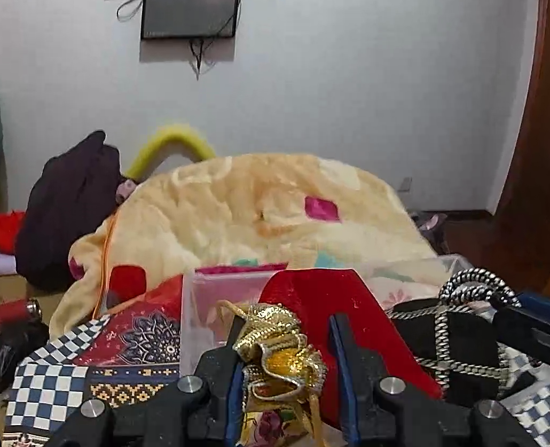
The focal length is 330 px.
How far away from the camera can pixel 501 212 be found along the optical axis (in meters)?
1.99

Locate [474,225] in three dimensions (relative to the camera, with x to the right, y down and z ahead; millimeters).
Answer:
(1422, -4, 2041)

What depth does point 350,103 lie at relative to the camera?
153.6 centimetres

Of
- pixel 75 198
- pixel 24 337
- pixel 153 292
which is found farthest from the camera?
pixel 75 198

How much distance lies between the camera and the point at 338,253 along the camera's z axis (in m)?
0.58

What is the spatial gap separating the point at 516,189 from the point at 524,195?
0.09 meters

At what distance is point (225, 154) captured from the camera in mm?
1524

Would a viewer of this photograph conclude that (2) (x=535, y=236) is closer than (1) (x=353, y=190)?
No

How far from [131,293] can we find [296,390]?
1.681 feet

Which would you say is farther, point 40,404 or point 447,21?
point 447,21

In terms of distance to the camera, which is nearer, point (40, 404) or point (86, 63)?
point (40, 404)

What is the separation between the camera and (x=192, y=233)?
26.26 inches

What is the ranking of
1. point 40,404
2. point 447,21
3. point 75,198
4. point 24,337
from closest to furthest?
point 40,404 → point 24,337 → point 75,198 → point 447,21

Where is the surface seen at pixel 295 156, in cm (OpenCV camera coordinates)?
(5.2, -17.3, 83.2)

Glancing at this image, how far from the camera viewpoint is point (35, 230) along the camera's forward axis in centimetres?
61.3

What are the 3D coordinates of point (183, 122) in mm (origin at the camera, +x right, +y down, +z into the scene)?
(-417, -459, 1403)

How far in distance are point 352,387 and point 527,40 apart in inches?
100.62

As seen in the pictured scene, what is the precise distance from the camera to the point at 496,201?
6.673 ft

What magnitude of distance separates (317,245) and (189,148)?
105.5cm

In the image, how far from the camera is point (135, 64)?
1.22m

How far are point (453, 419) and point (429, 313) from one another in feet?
0.57

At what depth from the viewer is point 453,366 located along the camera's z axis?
181mm

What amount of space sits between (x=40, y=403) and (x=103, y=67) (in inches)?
55.54
